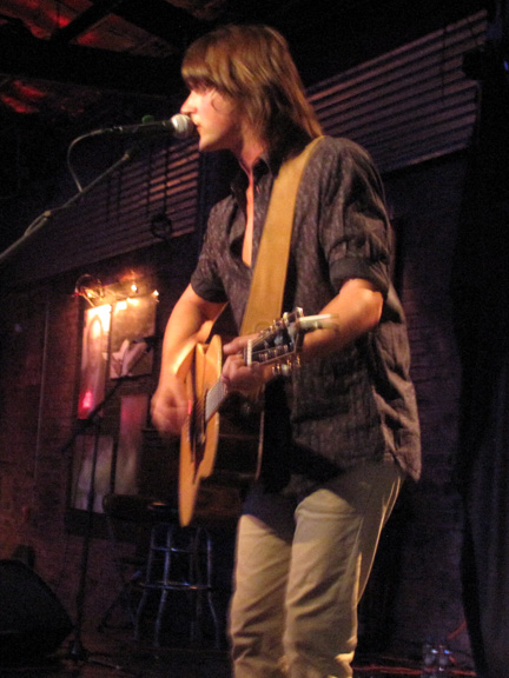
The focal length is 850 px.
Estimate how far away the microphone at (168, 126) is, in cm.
282.4
